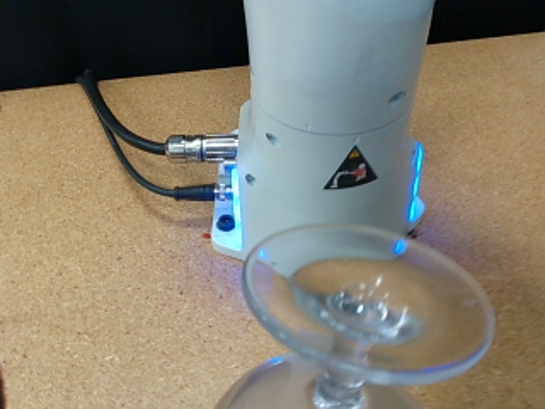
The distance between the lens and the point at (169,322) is 386mm.
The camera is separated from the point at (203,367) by 362mm.
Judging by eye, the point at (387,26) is 270mm from the camera.
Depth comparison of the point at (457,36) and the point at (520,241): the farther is the point at (457,36).
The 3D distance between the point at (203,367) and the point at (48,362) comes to 108mm.
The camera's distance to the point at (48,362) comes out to 364mm.
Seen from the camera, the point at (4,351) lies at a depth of 370mm.
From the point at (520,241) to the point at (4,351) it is 410mm.
